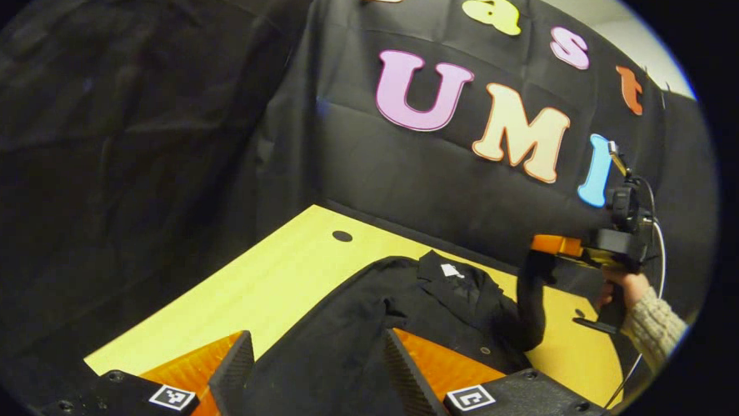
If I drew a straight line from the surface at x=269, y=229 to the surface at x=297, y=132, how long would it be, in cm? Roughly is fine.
44

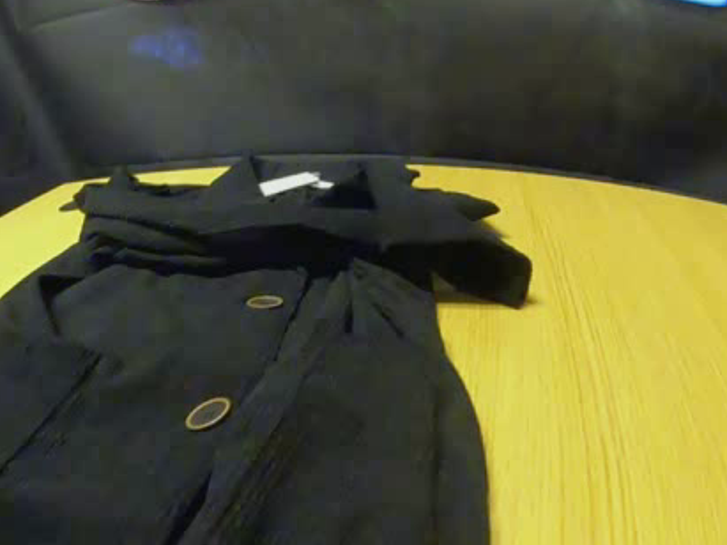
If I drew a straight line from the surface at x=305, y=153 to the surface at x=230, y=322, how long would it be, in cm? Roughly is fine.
66

